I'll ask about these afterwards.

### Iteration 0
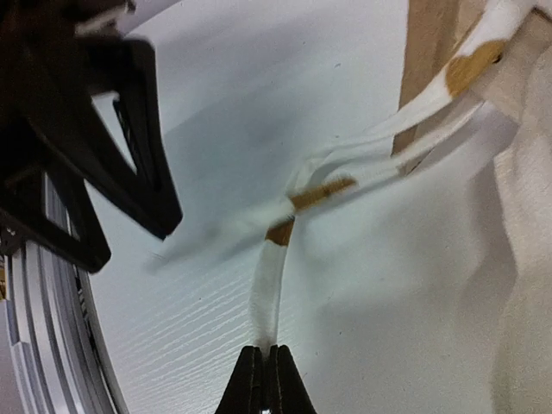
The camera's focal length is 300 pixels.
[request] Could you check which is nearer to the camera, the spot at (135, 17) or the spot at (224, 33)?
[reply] the spot at (224, 33)

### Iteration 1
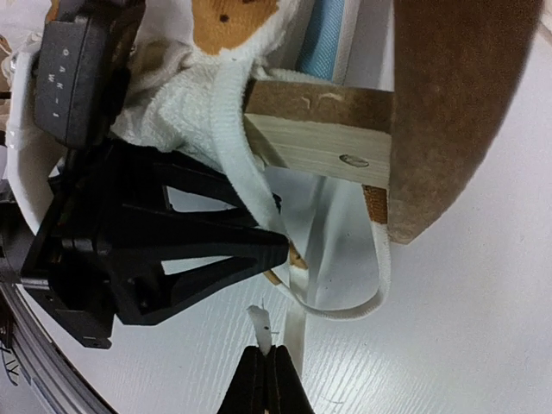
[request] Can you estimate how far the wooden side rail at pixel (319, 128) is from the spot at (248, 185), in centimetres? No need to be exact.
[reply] approx. 4 cm
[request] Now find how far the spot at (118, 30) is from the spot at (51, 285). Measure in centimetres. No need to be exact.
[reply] approx. 8 cm

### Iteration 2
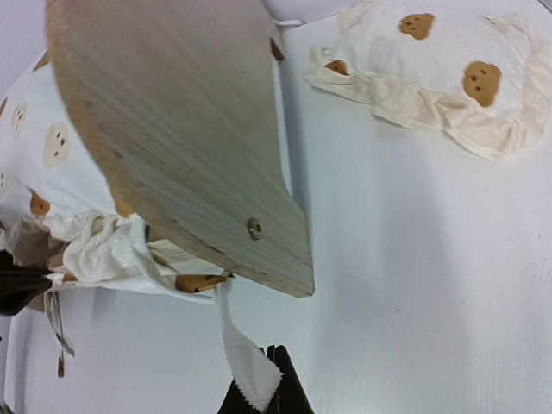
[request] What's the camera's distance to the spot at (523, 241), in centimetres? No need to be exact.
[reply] approx. 17 cm
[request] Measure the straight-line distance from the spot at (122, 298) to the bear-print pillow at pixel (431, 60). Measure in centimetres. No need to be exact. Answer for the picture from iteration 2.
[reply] approx. 43 cm
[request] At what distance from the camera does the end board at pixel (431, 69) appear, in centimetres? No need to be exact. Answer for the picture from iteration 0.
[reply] approx. 9 cm
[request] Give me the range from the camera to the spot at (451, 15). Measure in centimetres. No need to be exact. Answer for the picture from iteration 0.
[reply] approx. 7 cm
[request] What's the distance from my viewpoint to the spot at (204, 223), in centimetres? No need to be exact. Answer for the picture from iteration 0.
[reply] approx. 19 cm
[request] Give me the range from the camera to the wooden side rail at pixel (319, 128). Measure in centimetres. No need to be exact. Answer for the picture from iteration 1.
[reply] approx. 8 cm
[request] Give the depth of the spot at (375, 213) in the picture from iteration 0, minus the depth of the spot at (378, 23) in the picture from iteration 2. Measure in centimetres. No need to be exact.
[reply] -7 cm
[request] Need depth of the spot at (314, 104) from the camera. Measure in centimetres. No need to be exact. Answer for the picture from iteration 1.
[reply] approx. 8 cm
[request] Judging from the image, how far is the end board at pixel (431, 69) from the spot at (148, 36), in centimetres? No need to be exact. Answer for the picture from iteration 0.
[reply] approx. 37 cm
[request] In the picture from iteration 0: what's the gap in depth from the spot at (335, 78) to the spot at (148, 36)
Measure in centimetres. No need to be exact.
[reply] approx. 12 cm
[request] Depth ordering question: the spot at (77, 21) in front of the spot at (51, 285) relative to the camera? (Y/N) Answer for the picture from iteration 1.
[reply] Y
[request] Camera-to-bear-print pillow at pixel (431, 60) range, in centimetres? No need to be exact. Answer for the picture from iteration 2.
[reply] approx. 21 cm
